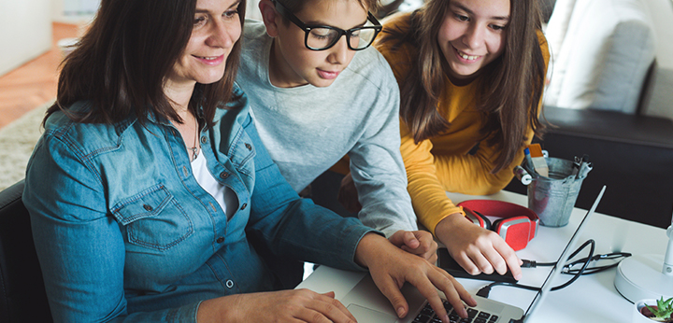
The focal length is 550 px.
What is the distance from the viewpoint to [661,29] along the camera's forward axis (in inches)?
94.9

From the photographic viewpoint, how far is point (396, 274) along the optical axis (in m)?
0.86

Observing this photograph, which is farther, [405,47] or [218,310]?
[405,47]

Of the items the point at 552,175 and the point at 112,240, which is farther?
the point at 552,175

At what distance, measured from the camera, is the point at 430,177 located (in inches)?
50.1

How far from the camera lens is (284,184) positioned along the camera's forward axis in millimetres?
1119

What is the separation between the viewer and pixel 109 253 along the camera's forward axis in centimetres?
78

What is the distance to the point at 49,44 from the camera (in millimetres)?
5023

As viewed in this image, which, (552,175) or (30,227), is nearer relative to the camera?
(30,227)

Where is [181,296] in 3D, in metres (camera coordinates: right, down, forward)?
(-0.26, 0.23, 0.92)

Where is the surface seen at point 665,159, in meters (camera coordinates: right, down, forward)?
(1.05, -0.01, 1.75)

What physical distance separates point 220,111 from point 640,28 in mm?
1845

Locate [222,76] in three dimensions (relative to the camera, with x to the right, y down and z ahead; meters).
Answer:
(-0.20, -0.15, 0.98)

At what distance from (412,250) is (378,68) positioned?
19.2 inches

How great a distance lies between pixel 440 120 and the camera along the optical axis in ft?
4.50

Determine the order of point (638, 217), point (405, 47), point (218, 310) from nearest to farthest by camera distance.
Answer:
point (218, 310) < point (405, 47) < point (638, 217)

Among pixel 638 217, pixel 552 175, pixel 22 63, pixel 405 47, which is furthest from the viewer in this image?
pixel 22 63

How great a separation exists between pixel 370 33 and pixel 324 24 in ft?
0.69

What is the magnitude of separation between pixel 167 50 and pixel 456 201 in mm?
722

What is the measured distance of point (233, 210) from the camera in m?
1.01

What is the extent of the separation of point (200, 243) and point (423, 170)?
0.58 m

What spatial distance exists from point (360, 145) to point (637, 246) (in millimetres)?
603

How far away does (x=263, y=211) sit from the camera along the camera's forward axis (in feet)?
3.55
